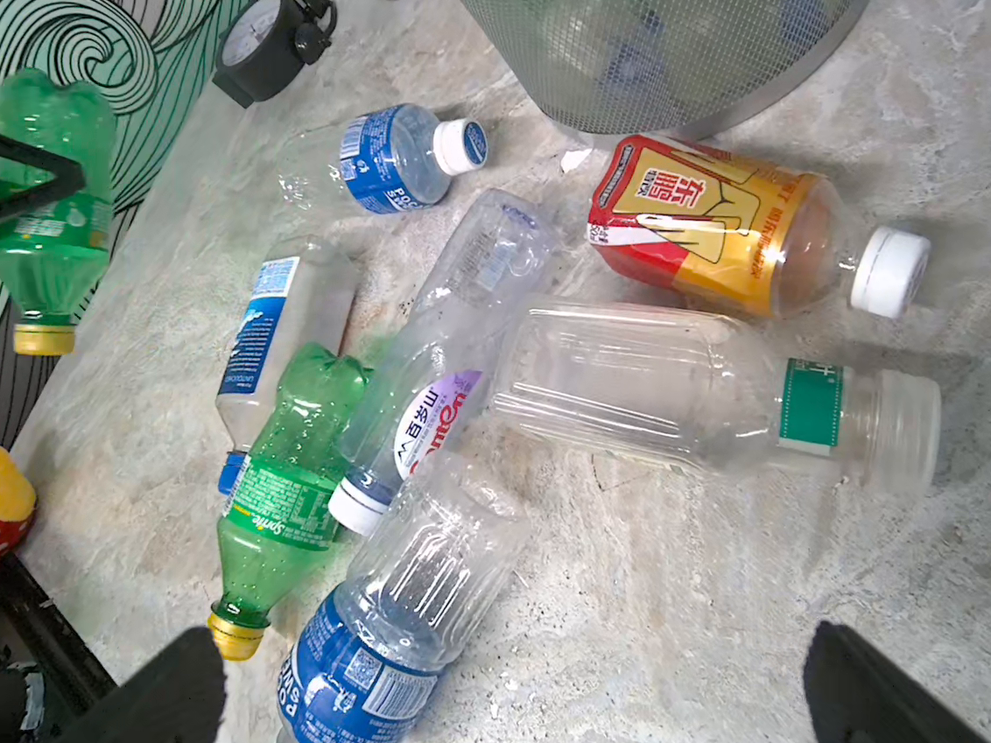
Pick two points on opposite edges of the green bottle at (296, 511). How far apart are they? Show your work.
Actual size ≈ 5.8 cm
Opposite edges: (236, 486), (337, 529)
Size in pixels = √((337 - 236)² + (529 - 486)²) = 110 px
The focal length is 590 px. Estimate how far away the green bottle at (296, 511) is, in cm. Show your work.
Distance = focal length · actual size / size in pixels = 590 · 5.8 / 110 = 31.1 cm
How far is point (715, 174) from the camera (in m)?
0.25
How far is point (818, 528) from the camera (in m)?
0.23
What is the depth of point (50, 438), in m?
0.58
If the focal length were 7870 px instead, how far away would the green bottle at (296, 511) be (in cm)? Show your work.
Distance = focal length · actual size / size in pixels = 7870 · 5.8 / 110 = 415.0 cm
